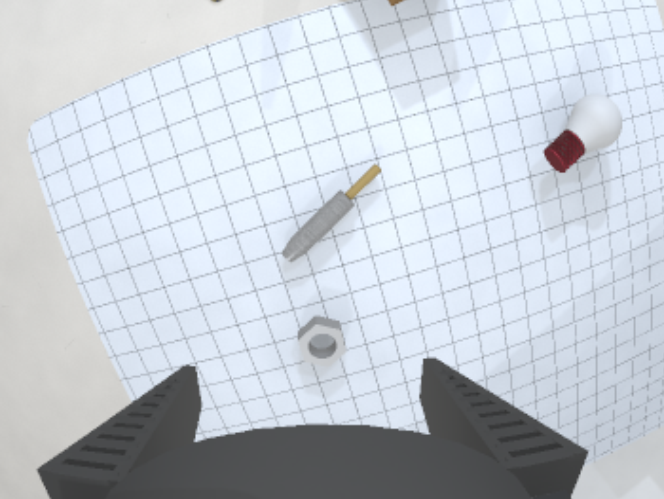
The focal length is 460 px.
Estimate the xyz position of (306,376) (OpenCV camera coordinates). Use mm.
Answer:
(-12, 61, 214)

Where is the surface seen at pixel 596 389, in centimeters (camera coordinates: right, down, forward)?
(15.3, 8.1, 22.8)

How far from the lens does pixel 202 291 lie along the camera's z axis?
0.659ft

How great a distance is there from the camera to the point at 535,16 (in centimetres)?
17.7

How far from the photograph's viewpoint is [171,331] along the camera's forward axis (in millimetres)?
205

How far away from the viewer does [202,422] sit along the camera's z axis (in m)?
0.219

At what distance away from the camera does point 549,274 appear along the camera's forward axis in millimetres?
208

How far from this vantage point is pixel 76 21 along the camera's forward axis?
0.167 m

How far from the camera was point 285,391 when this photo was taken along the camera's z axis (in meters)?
0.216

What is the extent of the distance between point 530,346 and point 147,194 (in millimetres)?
198

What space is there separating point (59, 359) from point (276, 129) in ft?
0.532

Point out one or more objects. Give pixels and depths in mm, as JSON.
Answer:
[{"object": "nut", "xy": [327, 351], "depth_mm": 206}, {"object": "plug", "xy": [327, 217], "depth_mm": 186}, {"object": "bulb", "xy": [585, 131], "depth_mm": 171}]

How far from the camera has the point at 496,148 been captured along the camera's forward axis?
191 mm
